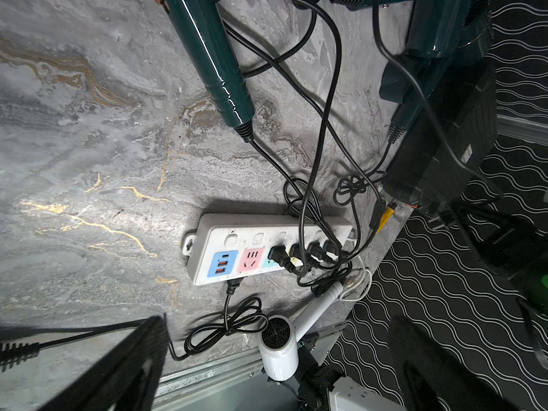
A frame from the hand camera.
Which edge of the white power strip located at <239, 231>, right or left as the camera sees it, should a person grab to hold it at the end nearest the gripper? Right.
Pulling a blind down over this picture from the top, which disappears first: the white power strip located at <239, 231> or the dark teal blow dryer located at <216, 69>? The dark teal blow dryer.
